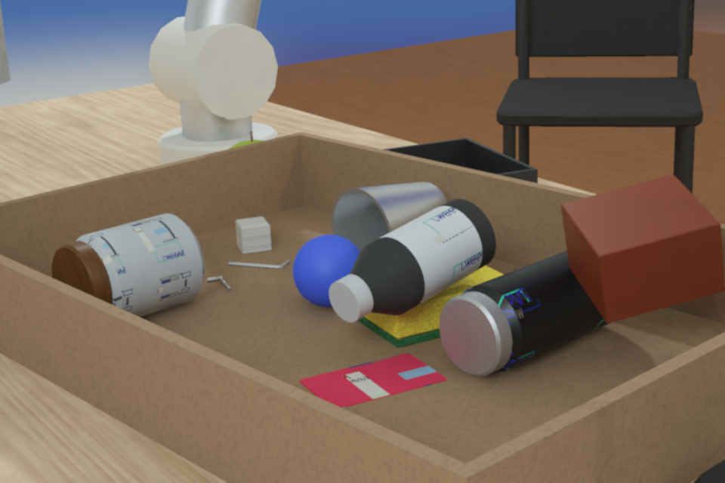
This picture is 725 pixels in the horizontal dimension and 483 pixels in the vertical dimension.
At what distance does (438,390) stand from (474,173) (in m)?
0.291

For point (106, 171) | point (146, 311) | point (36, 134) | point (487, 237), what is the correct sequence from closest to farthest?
point (487, 237) < point (146, 311) < point (106, 171) < point (36, 134)

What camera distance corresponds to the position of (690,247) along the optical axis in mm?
784

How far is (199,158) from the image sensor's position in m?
1.151

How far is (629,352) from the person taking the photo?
2.838 feet

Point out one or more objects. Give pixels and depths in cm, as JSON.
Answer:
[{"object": "card", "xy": [372, 380], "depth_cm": 83.7}, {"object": "ball", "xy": [322, 266], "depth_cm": 94.2}]

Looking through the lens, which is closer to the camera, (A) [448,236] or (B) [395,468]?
(B) [395,468]

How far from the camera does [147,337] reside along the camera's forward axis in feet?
2.456

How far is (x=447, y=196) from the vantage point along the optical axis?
109.2 cm

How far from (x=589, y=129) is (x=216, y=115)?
3.305 meters

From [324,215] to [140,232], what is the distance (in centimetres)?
29.6

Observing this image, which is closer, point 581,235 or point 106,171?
point 581,235

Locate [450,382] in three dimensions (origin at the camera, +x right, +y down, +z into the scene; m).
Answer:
(0.059, 0.094, 0.831)

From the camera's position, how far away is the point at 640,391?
0.643 meters

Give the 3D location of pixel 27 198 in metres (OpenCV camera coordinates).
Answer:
(-0.281, -0.036, 1.046)

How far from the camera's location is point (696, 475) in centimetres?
70.1

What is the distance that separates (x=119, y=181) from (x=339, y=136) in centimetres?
49.1

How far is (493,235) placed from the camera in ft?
2.934
